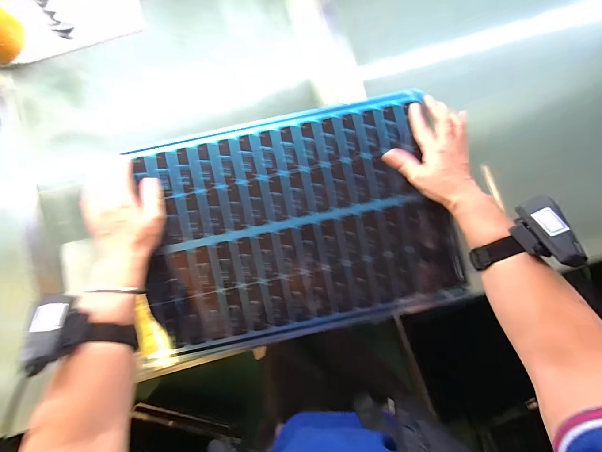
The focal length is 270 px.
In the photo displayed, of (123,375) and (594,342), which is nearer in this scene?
(594,342)

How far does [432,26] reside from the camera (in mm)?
1085

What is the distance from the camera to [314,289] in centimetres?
39.4

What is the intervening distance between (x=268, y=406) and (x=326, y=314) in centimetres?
47.6

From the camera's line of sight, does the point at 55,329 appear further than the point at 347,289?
No

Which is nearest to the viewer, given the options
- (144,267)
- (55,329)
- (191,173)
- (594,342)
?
(594,342)

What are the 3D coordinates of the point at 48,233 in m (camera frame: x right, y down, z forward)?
(-0.367, 0.011, 0.399)

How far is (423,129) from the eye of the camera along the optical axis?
1.254 feet

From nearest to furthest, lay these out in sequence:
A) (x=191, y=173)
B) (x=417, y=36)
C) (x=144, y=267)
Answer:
(x=144, y=267)
(x=191, y=173)
(x=417, y=36)

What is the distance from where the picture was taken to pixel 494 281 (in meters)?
0.304

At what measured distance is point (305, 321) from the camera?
0.394 meters

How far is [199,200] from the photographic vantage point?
398 millimetres

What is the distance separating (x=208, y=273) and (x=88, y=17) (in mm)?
422

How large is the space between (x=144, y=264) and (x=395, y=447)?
34.2 cm

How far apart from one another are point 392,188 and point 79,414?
1.400ft

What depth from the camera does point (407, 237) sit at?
1.298 ft

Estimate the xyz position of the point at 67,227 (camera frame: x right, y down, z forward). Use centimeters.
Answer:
(-35.2, 0.2, 41.3)

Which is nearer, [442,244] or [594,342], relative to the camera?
[594,342]

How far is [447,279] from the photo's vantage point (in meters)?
0.395

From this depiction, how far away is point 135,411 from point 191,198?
90.8cm

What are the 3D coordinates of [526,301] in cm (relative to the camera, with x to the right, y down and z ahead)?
(22.3, 7.5, 27.1)

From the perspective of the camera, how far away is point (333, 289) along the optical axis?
0.394 metres

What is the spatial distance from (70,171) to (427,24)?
51.17 inches
